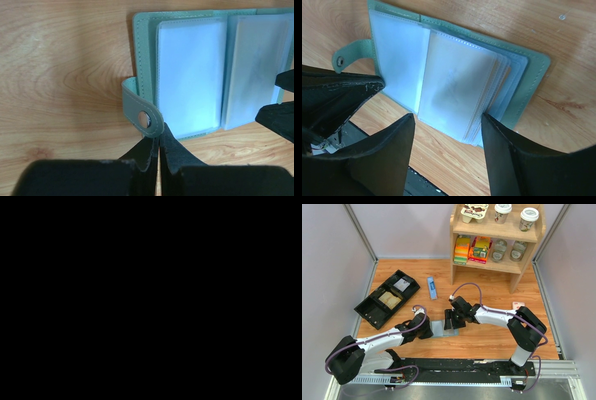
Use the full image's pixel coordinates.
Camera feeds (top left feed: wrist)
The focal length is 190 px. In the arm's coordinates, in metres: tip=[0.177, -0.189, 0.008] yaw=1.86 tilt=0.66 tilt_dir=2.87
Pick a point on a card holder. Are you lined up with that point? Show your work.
Card holder: at (143, 54)
Where the gripper would land, going straight down: (156, 122)
Error right in the image ≈ -0.012 m
Error up in the image ≈ 0.056 m
Image right, in the arm's axes = (cos(yaw), sin(yaw)) = (cos(1.86), sin(1.86)) = (-0.285, 0.958)
Image up, in the arm's axes = (-sin(yaw), cos(yaw)) = (-0.958, -0.285)
Move = error right × image right + error up × image up = -0.012 × (-0.285, 0.958) + 0.056 × (-0.958, -0.285) = (-0.050, -0.027) m
Target = tip + move = (0.177, -0.189) + (-0.050, -0.027) = (0.127, -0.216) m
Length of the move = √((-0.050)² + (-0.027)²) = 0.057 m
Lined up (within 0.02 m)? 0.057 ≥ 0.02, so no
